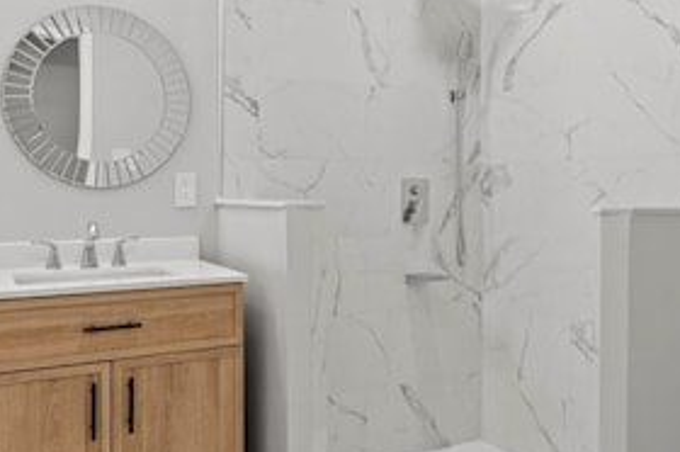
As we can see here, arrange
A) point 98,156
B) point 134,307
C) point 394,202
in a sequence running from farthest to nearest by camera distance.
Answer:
point 394,202 → point 98,156 → point 134,307

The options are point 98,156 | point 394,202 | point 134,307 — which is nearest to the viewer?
point 134,307

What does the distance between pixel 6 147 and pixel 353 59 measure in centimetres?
130

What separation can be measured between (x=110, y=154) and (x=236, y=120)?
47 cm

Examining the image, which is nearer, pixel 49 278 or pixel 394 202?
pixel 49 278

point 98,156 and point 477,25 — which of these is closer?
point 98,156

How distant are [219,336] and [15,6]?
122 centimetres

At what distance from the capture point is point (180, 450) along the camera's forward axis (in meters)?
2.02

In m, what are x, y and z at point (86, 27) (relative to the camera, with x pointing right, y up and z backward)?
(-0.84, 0.65, -2.32)

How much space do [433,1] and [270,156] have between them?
38.3 inches

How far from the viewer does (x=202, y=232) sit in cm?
256

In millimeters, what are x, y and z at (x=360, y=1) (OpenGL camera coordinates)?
(78, 885, -2787)

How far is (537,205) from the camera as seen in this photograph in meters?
2.83

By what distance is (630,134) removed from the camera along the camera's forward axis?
2.48m

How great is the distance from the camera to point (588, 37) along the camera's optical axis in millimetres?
2597

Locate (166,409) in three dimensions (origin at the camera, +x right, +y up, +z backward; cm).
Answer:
(-48, -50, -200)

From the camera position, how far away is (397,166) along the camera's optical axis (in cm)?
290

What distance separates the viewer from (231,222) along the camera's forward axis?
96.0 inches

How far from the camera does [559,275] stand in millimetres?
2721

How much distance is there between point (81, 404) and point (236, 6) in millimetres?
1451

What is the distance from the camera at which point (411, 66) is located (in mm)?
2903

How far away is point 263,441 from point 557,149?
1.50 meters

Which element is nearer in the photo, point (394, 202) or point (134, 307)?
point (134, 307)
